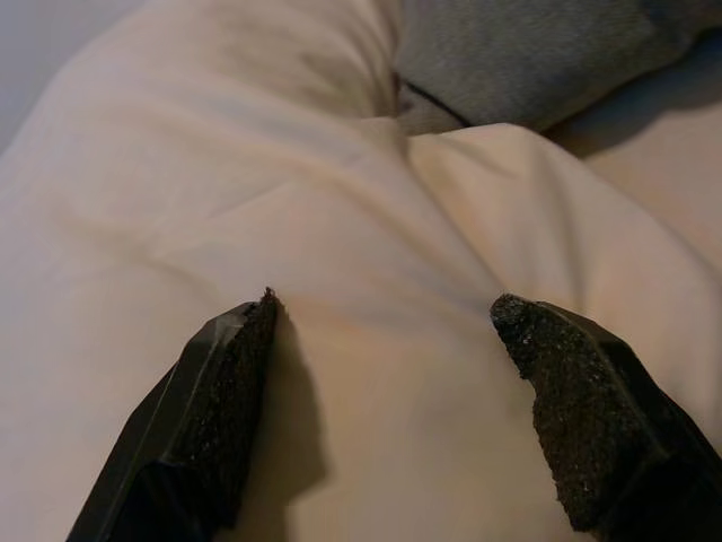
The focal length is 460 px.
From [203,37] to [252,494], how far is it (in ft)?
0.558

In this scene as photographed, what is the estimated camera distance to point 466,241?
4.89 inches

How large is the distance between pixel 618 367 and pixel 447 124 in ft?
0.512

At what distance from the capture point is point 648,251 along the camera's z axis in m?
0.124

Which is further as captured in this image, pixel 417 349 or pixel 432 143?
pixel 432 143

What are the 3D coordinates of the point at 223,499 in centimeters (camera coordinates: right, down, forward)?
(-2.4, 4.0, 7.7)

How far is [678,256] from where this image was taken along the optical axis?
12.2 cm

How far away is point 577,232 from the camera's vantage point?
131mm

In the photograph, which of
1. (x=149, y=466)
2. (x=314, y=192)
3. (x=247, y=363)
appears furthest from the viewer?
(x=314, y=192)

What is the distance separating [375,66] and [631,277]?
6.54 inches

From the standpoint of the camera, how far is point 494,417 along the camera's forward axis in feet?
0.326

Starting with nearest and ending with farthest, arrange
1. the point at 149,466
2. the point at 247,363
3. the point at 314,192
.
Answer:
the point at 149,466, the point at 247,363, the point at 314,192

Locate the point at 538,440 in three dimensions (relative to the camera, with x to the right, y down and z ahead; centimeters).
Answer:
(3.7, 3.8, 9.7)

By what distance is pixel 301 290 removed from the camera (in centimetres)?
11.5

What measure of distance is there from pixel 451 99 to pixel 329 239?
117mm

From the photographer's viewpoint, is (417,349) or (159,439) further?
(417,349)

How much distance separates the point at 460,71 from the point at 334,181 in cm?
10.2

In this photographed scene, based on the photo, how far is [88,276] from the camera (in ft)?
0.401

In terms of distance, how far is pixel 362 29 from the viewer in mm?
241

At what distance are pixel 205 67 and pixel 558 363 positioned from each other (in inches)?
6.02

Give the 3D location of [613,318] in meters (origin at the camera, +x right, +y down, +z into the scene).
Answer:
(0.064, 0.014, 0.117)

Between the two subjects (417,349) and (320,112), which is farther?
(320,112)

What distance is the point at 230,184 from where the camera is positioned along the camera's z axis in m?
0.136
